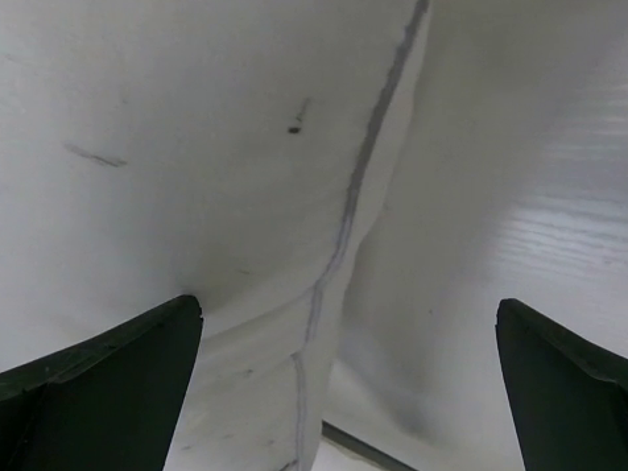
| pixel [488, 96] depth from viewpoint | 206 millimetres |
| range to pixel [517, 297] | 233 millimetres |
| pixel [389, 329] camera distance | 310 millimetres |
| pixel [487, 145] range from camera | 215 millimetres |
| real distance pixel [519, 309] to pixel [517, 297] | 116 millimetres |
| farther target (pixel [441, 335], pixel [519, 309]) | pixel [441, 335] |
| pixel [441, 335] / pixel [488, 96] distance | 134 millimetres |
